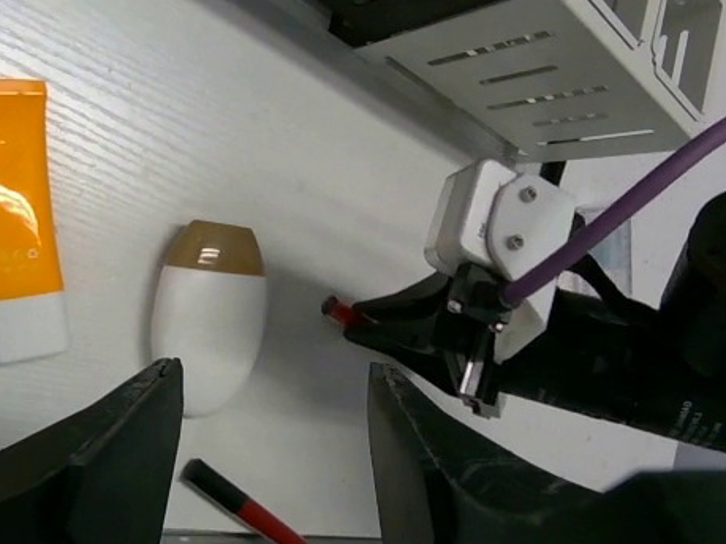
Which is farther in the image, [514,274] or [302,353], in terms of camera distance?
[302,353]

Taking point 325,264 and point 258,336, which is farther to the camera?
point 325,264

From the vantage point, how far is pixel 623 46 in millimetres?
337

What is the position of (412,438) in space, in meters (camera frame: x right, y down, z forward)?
(0.007, 0.026, 0.095)

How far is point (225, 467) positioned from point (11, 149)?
0.197m

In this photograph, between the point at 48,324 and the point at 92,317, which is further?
the point at 92,317

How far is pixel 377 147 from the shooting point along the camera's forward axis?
1.322 ft

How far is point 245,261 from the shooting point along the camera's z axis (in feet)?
1.021

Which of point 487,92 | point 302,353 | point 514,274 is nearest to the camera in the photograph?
point 514,274

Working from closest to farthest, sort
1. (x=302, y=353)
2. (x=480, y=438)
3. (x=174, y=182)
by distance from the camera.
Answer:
(x=480, y=438), (x=174, y=182), (x=302, y=353)

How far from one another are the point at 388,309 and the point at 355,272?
0.167 feet

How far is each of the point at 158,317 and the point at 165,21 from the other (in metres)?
0.144

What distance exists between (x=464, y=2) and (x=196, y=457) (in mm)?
269

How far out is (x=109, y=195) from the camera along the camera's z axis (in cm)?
28.3

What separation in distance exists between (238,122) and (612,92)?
0.211 metres

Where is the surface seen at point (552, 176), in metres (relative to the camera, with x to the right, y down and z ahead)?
(0.154, -0.078, 0.532)

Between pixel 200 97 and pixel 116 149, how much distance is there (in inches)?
2.12

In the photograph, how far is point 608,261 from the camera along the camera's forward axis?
0.564m

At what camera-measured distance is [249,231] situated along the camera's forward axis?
316 millimetres

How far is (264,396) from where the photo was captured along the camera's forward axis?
1.160ft

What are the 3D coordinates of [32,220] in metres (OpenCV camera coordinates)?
(-0.138, -0.022, 0.246)

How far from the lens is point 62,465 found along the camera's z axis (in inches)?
3.09

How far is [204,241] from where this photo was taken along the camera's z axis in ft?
0.977
